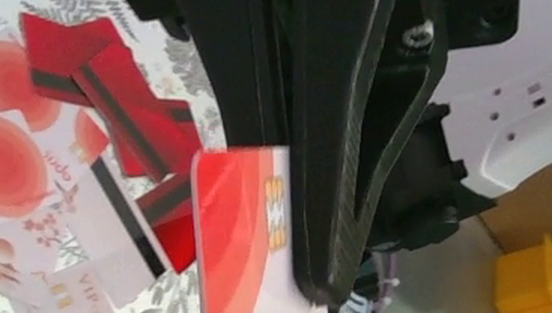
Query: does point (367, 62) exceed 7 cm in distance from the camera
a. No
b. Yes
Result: b. Yes
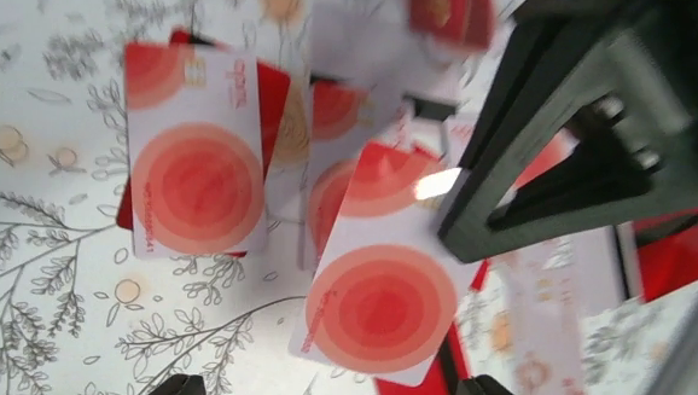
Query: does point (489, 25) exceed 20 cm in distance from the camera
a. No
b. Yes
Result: b. Yes
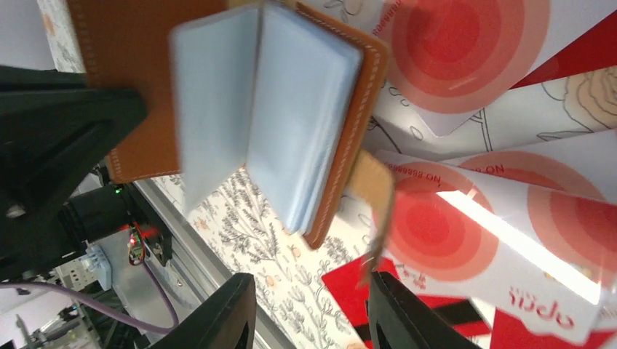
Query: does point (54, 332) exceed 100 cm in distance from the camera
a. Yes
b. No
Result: a. Yes
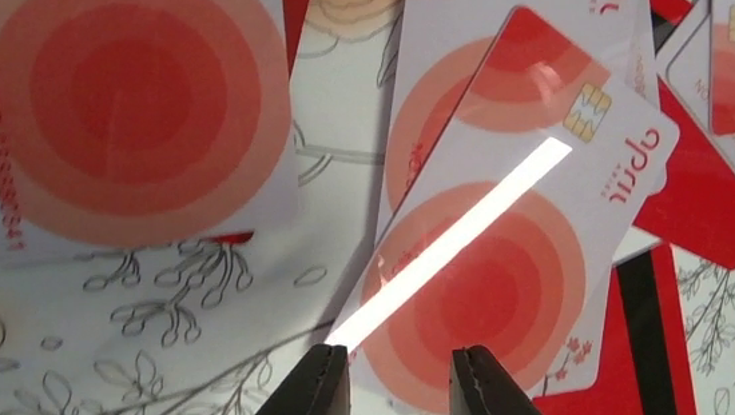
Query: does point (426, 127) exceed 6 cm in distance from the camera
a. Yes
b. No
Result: a. Yes
